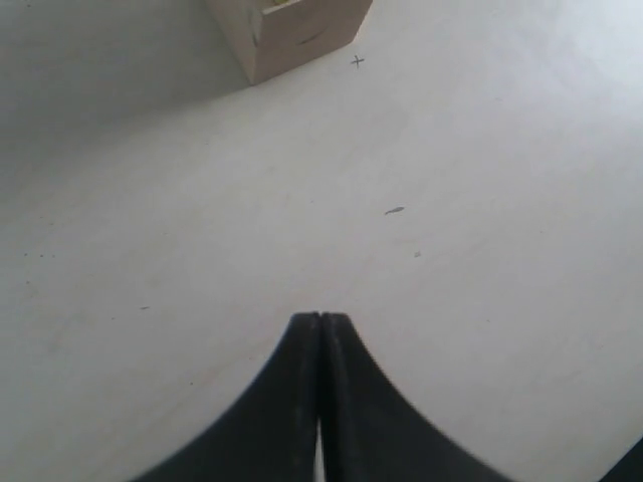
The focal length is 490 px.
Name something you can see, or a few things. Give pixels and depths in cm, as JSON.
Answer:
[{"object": "small pencil cross", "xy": [356, 62], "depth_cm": 34.0}]

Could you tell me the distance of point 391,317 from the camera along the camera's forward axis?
31.2 cm

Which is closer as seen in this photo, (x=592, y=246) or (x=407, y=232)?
(x=407, y=232)

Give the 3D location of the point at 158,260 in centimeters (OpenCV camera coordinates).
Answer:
(-9.5, 2.5, 29.2)

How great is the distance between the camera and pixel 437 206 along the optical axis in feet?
1.09

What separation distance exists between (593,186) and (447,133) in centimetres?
11.4

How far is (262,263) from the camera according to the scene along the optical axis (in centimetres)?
30.3

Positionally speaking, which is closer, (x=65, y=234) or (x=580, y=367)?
(x=65, y=234)

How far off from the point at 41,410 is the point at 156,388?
0.06m

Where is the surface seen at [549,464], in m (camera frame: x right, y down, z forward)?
(0.144, 0.155, 0.314)

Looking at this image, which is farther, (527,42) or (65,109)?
(527,42)

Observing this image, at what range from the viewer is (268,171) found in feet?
1.03

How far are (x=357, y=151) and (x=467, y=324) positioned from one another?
5.28 inches

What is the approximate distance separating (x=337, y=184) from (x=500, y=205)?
0.12 meters

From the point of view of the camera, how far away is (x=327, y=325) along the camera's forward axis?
0.354ft

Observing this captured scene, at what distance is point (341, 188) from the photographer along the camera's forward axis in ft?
1.05

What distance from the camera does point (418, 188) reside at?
0.33 meters

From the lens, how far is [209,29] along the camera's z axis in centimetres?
32.5
